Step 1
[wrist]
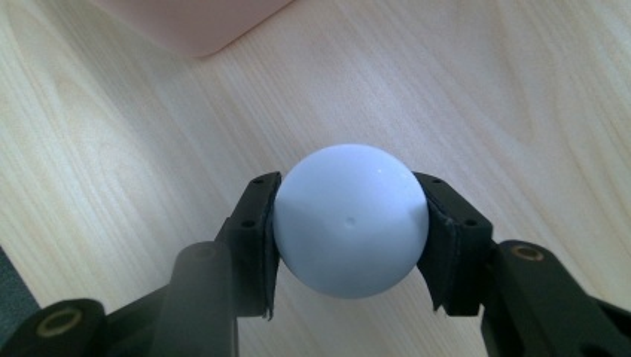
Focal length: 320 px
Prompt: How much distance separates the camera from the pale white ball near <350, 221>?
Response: approximately 8.1 cm

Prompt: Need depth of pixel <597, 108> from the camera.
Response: approximately 14.3 cm

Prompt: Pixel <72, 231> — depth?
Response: approximately 15.6 cm

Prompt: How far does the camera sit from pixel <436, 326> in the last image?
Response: approximately 15.0 cm

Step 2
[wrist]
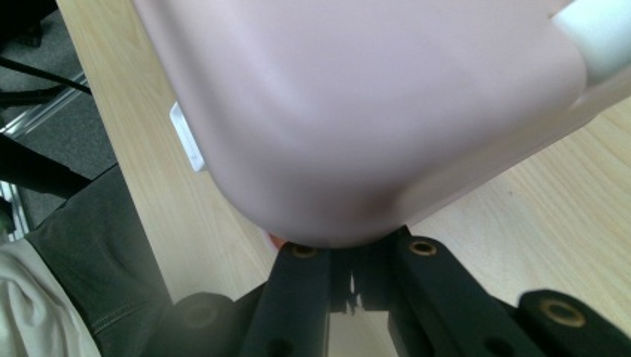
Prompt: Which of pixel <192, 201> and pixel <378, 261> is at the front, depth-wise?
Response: pixel <378, 261>

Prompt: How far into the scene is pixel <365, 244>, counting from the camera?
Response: approximately 8.5 cm

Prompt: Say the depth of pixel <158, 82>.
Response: approximately 33.9 cm

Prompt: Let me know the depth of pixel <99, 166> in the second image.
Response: approximately 115.8 cm

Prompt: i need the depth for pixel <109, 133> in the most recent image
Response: approximately 33.7 cm

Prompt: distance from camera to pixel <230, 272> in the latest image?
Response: approximately 27.3 cm

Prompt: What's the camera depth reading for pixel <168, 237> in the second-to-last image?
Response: approximately 15.4 cm

